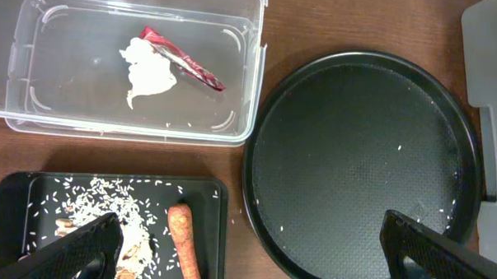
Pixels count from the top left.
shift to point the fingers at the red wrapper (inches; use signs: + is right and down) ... -4.4, -0.6
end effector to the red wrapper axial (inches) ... 11.4
